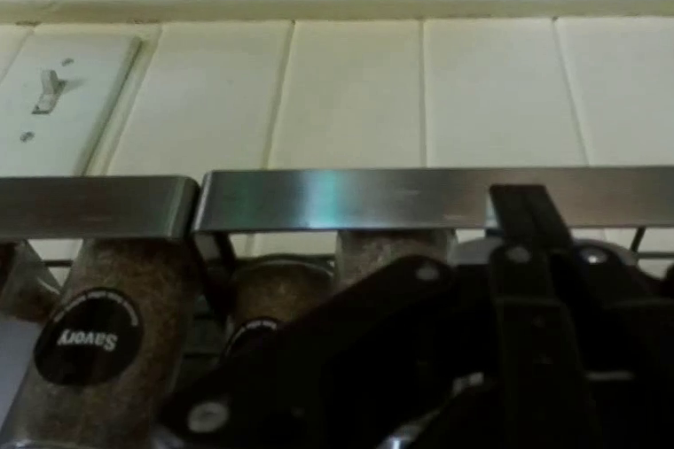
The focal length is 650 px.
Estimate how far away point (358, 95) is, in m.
0.372
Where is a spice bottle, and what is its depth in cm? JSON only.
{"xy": [112, 338], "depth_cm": 19.2}
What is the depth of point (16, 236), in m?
0.203
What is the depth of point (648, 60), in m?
0.386
